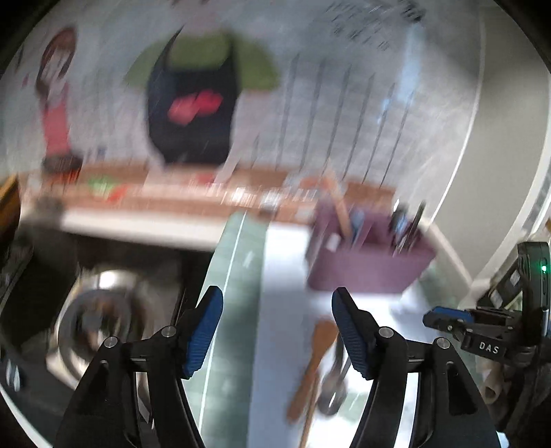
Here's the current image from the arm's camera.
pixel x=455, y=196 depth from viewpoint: 33.8 cm
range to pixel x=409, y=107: 26.6 cm
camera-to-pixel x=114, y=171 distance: 32.9 cm
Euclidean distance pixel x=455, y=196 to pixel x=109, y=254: 69.8 cm
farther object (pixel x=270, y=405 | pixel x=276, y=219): pixel x=276, y=219
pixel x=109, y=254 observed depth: 28.2 cm
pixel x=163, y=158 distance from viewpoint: 32.6 cm
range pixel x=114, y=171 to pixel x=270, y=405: 47.7 cm
